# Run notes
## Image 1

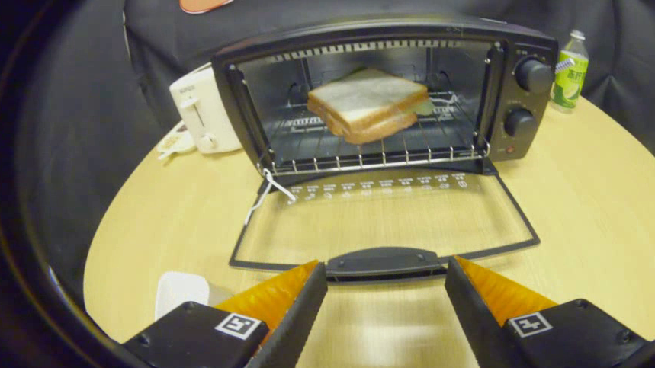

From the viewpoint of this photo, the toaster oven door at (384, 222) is 23 centimetres away.
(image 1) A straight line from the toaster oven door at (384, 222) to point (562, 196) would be 21 centimetres long.
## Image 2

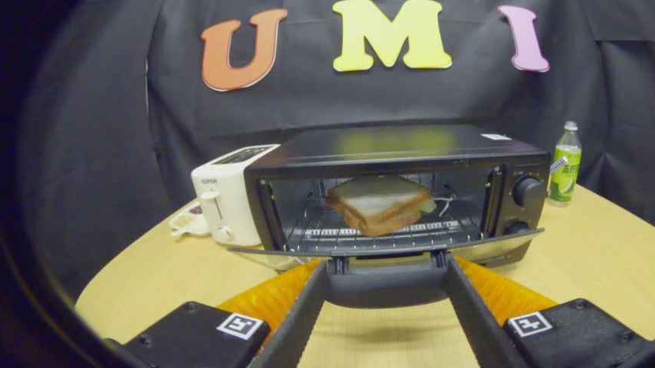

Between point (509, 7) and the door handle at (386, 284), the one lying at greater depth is point (509, 7).
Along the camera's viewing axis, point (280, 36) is 64 centimetres out.
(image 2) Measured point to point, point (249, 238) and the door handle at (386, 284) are 31 centimetres apart.
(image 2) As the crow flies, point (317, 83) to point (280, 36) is 23 centimetres.
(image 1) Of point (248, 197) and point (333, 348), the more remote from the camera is point (248, 197).
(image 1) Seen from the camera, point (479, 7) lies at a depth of 40 centimetres.
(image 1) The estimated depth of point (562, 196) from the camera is 19 centimetres.
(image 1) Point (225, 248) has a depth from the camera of 25 centimetres.
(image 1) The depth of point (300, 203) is 28 centimetres.
